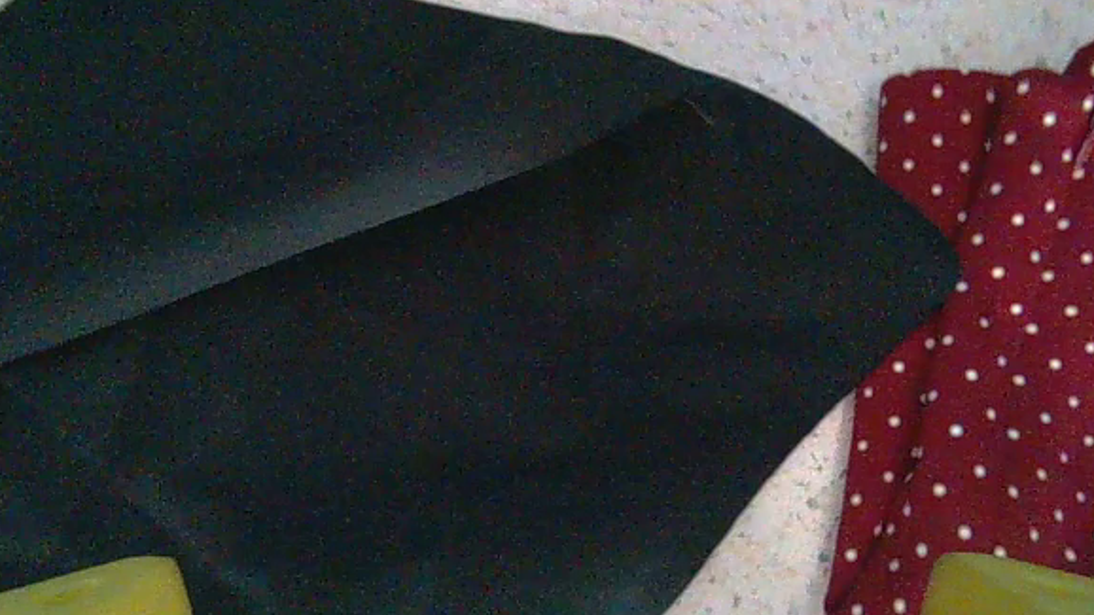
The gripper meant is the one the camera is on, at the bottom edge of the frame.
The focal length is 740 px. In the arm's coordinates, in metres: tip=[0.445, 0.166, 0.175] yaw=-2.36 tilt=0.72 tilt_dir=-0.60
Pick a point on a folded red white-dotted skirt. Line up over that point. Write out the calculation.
Folded red white-dotted skirt: at (1013, 407)
Going straight down, the gripper lands at: (629, 539)
Error right in the image: about 0.114 m
Error up in the image: about 0.037 m
Image right, in the arm's axes = (cos(yaw), sin(yaw)) = (cos(-2.36), sin(-2.36)) = (-0.710, -0.704)
Image up, in the arm's axes = (-sin(yaw), cos(yaw)) = (0.704, -0.710)
Move = error right * image right + error up * image up = 0.114 * (-0.710, -0.704) + 0.037 * (0.704, -0.710) = (-0.055, -0.107) m
Target = tip + move = (0.445, 0.166) + (-0.055, -0.107) = (0.390, 0.059) m
Length of the move = sqrt((-0.055)^2 + (-0.107)^2) = 0.120 m
Lined up already (within 0.02 m)? 0.120 >= 0.02, so no
